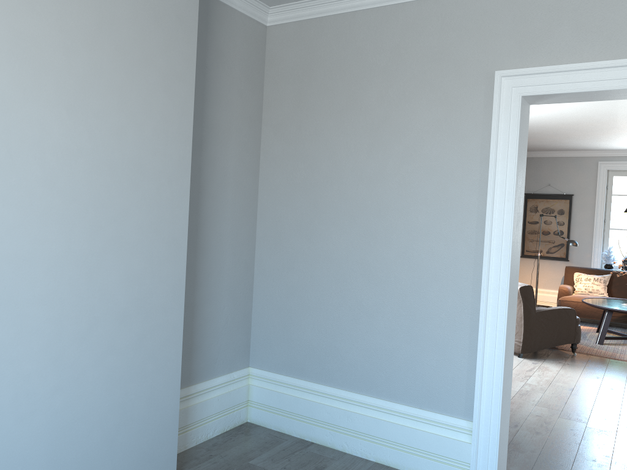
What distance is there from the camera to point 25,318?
2.06m

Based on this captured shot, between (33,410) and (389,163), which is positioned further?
(389,163)

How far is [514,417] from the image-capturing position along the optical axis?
13.1ft

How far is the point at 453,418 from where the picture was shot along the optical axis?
294 cm

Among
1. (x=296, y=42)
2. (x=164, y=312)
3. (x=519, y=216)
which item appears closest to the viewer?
(x=164, y=312)

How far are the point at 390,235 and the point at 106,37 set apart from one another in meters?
1.79

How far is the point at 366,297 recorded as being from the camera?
3227 mm

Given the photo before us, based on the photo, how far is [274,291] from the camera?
3.59 metres

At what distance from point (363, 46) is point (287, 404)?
2274mm

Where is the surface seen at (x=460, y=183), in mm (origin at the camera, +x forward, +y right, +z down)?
(2933, 792, -257)

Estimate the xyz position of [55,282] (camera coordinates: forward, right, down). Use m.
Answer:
(2.15, -1.02, 0.20)

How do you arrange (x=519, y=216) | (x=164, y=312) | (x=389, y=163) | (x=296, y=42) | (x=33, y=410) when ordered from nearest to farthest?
(x=33, y=410) → (x=164, y=312) → (x=519, y=216) → (x=389, y=163) → (x=296, y=42)

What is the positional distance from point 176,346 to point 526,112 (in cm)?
218

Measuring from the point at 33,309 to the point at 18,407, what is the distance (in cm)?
37

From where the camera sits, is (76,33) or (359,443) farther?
(359,443)

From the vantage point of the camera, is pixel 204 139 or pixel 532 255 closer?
pixel 204 139

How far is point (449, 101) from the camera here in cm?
297

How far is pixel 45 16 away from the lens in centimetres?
205

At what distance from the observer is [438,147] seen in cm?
300

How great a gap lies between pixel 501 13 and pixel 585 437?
2814mm

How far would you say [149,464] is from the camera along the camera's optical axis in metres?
2.62

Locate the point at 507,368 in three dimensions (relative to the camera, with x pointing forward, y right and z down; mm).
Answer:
(2864, 1022, 721)

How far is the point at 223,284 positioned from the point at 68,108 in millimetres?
1564
